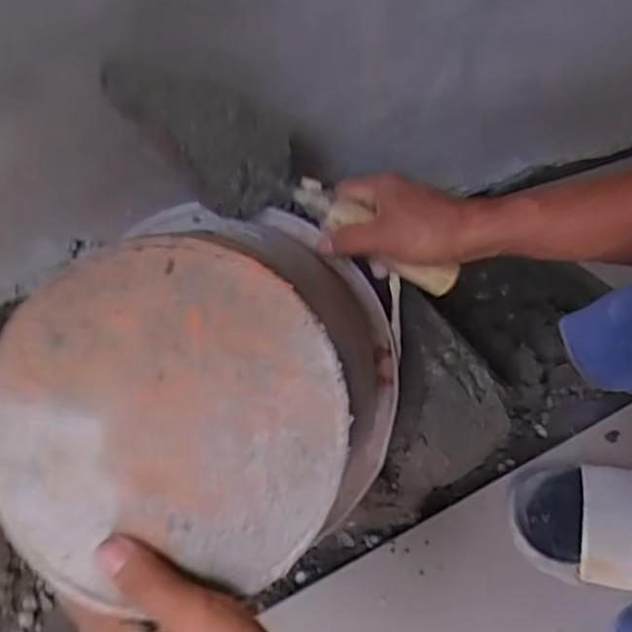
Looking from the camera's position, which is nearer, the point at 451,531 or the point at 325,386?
the point at 325,386

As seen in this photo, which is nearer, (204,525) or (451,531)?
(204,525)

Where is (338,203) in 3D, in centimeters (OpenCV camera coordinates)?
(1.7, -8.4, 44.9)

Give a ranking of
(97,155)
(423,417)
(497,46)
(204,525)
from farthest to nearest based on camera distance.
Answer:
(497,46) → (423,417) → (97,155) → (204,525)

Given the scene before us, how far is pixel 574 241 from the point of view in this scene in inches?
16.71

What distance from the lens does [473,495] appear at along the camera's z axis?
1.989ft

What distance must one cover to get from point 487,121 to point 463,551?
51.3 centimetres

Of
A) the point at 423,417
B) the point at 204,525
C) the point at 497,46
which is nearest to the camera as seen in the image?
the point at 204,525

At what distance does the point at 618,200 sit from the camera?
16.12 inches

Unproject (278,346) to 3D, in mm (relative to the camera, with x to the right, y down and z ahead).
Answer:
(-19, 15, 313)

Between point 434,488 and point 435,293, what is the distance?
0.668ft

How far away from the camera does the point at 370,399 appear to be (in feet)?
1.638

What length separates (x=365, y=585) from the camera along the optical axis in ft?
1.770

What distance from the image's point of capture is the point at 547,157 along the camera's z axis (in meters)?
0.893

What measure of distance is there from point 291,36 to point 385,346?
1.081 ft

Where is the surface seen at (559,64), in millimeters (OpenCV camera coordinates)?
(314, -325, 776)

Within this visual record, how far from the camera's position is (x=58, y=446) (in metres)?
0.311

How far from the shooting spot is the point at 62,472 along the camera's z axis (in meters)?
0.311

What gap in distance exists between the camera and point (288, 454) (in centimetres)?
31.0

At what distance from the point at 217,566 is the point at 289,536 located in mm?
38

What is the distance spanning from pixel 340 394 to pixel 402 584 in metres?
0.307

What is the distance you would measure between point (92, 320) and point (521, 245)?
0.954ft

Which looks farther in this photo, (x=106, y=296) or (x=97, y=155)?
(x=97, y=155)
